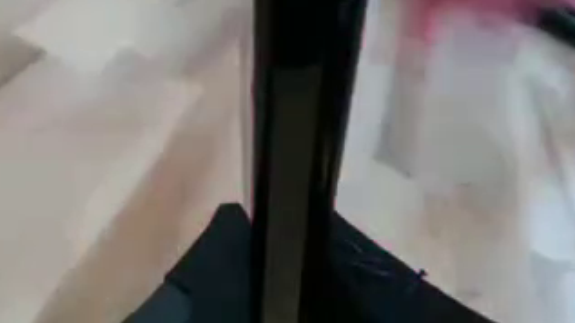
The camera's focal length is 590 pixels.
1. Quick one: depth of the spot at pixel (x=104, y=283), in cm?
18.7 cm from the camera.
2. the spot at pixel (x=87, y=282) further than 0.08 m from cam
Yes
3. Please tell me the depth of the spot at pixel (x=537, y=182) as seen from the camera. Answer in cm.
It's 36.5 cm away.
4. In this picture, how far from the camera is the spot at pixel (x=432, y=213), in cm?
30.0 cm from the camera.
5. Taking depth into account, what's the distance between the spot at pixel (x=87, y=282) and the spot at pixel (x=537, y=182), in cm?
27.9 cm or so.
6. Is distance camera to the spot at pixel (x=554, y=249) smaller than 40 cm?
Yes
